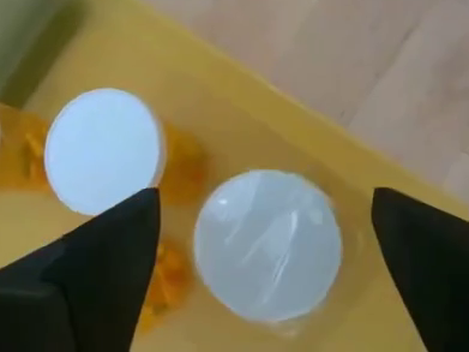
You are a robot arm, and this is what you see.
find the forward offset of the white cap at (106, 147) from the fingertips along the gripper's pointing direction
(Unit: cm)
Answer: 3 centimetres
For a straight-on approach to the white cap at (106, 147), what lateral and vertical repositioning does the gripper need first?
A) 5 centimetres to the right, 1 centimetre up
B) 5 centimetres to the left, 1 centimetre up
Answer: B)
